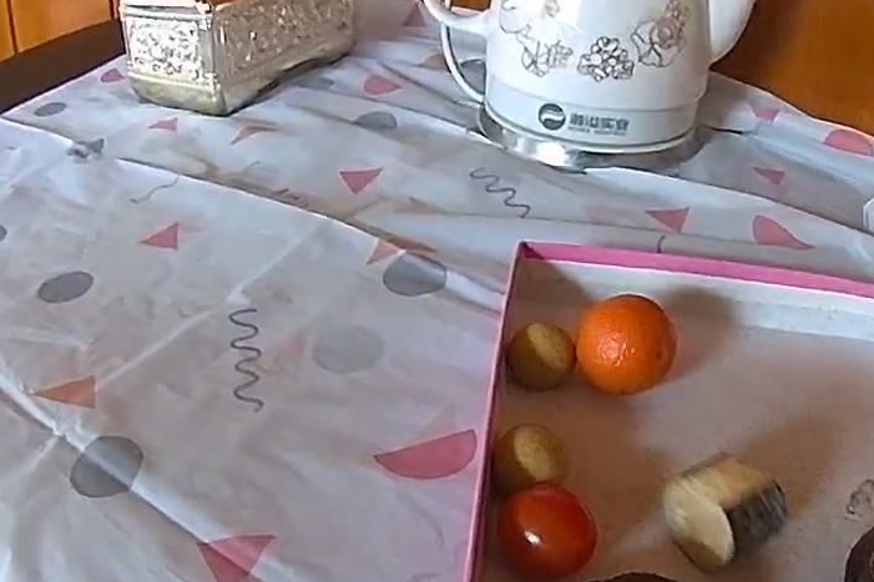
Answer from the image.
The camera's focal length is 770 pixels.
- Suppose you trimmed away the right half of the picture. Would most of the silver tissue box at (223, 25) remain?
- yes
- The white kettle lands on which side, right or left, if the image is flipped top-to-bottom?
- right
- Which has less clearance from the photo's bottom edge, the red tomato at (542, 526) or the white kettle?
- the red tomato
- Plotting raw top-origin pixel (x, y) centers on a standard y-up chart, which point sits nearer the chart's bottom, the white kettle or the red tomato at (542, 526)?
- the white kettle
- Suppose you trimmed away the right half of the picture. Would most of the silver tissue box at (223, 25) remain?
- yes
